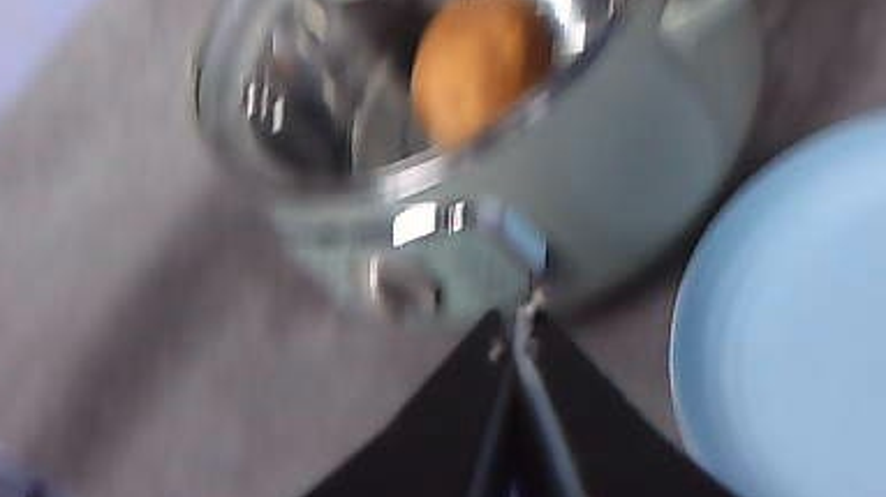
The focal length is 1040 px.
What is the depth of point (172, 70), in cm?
78.6
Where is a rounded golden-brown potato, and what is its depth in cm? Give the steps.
Position in the image: (484, 52)
Edge pixels: (416, 111), (535, 5)
Apparent size = sqrt((535 - 416)^2 + (111 - 5)^2) = 159 px
True size ≈ 7.4 cm
Depth = focal length * true size / apparent size = 1040 * 7.4 / 159 = 48.4 cm
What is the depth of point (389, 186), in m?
0.395
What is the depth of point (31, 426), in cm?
62.2
